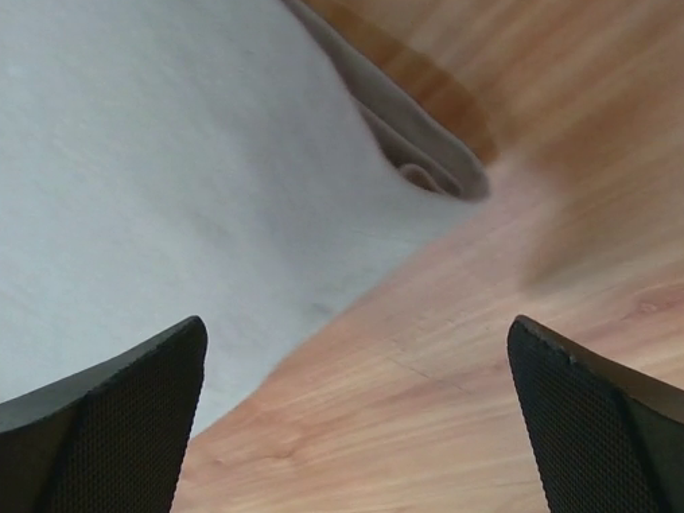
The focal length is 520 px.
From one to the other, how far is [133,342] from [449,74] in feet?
0.644

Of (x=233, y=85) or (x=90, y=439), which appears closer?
(x=90, y=439)

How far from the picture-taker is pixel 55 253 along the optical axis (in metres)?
0.221

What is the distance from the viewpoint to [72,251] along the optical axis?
0.706ft

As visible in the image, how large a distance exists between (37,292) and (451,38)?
22.5cm

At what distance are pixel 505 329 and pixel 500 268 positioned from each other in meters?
0.025

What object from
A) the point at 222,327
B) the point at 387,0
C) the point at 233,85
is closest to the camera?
the point at 387,0

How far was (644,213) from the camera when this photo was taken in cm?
12.2

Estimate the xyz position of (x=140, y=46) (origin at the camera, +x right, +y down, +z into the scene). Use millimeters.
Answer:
(-54, -56, 141)

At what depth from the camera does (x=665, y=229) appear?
0.403 ft

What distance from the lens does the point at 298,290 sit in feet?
0.601

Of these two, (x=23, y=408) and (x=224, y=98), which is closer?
(x=23, y=408)

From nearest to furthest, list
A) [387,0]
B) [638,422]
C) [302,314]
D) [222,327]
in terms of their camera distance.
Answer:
[638,422] < [387,0] < [302,314] < [222,327]

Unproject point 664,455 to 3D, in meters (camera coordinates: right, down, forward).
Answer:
(0.046, 0.029, 0.072)

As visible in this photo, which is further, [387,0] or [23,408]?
[387,0]

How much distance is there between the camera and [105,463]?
0.092 meters

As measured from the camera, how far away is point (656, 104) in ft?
0.347

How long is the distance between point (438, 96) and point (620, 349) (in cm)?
9.4

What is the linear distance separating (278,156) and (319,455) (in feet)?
0.548

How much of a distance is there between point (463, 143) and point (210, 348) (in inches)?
5.85

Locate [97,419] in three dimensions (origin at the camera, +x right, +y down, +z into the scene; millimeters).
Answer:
(-41, 27, 89)

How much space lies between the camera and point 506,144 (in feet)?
0.404

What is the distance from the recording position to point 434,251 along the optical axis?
0.151 m
